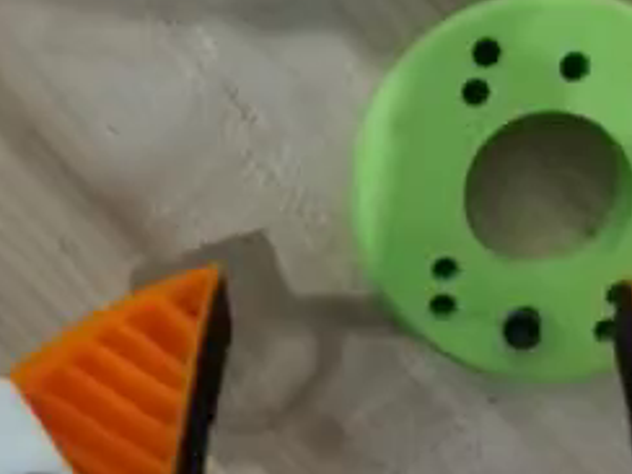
Question: Could you estimate how far the lime-green disc at <553, 180> is from the camera?
Answer: The depth is 22.6cm.

Question: What is the distance between the camera and the surface at <374, 407>?
Answer: Around 24.2cm.

Question: Say how far the surface at <213, 112> is from the surface at <374, 407>.
Answer: Straight line: 8.4cm.

